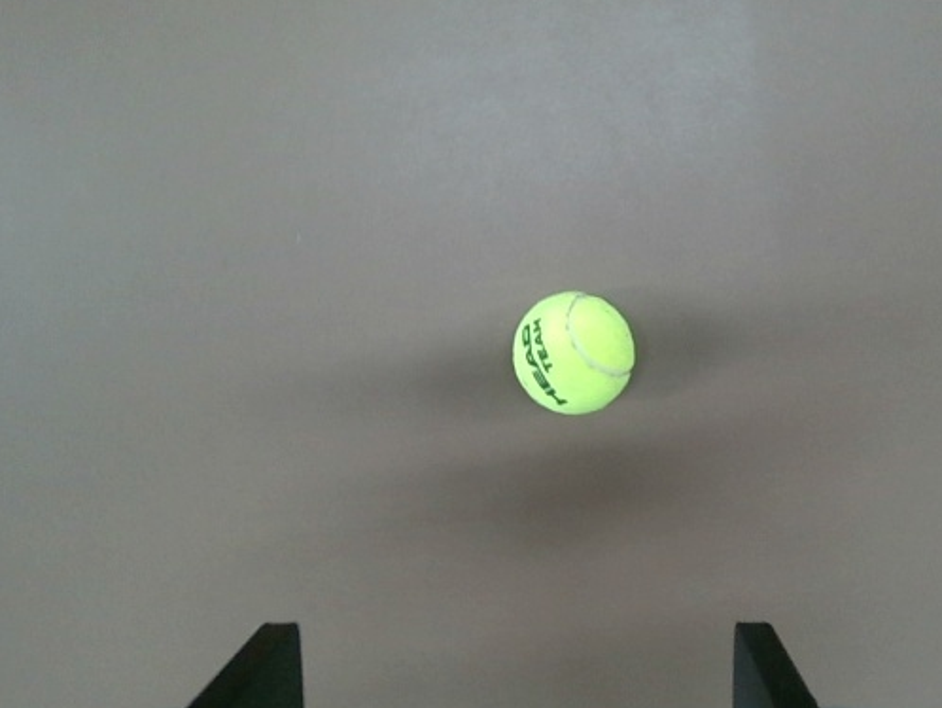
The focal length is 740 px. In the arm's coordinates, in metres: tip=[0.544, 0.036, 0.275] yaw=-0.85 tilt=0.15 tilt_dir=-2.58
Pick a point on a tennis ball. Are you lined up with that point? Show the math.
Tennis ball: pixel (574, 349)
Where the gripper would land: (555, 379)
Offset right in the picture ≈ 0.009 m
Offset up in the picture ≈ 0.016 m
Picture right, in the arm's axes = (cos(yaw), sin(yaw)) = (cos(-0.85), sin(-0.85)) = (0.660, -0.751)
Picture up, in the arm's axes = (-sin(yaw), cos(yaw)) = (0.751, 0.660)
Move = offset right × picture right + offset up × picture up = 0.009 × (0.660, -0.751) + 0.016 × (0.751, 0.660) = (0.018, 0.004) m
New position = tip + move = (0.544, 0.036) + (0.018, 0.004) = (0.562, 0.040) m
Length of the move = √(0.018² + 0.004²) = 0.018 m
Lined up (within 0.02 m)? 0.018 < 0.02, so yes
